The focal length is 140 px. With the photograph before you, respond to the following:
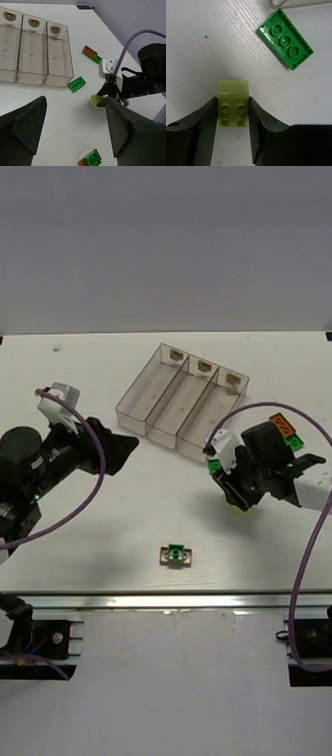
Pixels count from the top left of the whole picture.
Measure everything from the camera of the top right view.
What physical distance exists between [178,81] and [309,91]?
17.2 cm

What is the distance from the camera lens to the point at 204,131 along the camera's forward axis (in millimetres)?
81

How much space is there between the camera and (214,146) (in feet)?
0.630

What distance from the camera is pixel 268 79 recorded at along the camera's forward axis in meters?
0.177

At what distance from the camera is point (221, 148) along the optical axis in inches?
7.66

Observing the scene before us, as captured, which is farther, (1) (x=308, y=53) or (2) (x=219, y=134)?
(2) (x=219, y=134)

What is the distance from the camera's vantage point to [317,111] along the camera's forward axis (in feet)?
0.648

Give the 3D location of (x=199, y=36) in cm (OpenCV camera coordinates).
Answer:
(-5.8, -5.4, 15.4)

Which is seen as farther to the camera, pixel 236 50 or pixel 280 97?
pixel 280 97

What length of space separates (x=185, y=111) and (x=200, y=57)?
0.075 m

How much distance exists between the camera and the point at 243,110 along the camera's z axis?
135mm

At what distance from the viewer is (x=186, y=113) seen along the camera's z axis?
6.90 inches

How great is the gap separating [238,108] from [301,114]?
10.4 cm

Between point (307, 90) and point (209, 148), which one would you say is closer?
point (209, 148)

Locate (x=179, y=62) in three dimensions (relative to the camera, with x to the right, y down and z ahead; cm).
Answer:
(-8.4, -2.5, 15.8)

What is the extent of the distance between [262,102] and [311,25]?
111 millimetres

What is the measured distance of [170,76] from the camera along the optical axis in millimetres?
161

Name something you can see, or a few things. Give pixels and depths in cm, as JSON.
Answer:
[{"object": "pale yellow-green brick", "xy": [233, 100], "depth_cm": 13.4}]
